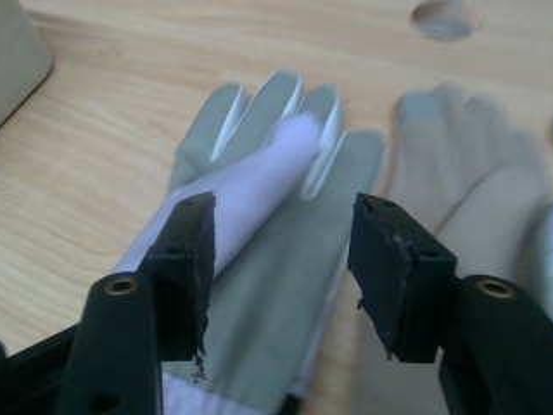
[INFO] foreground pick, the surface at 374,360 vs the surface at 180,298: the surface at 180,298
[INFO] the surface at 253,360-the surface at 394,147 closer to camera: the surface at 253,360
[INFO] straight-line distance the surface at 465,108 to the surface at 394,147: 1.8 in
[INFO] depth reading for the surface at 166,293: 2.7 in
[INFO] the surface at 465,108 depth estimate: 8.9 in
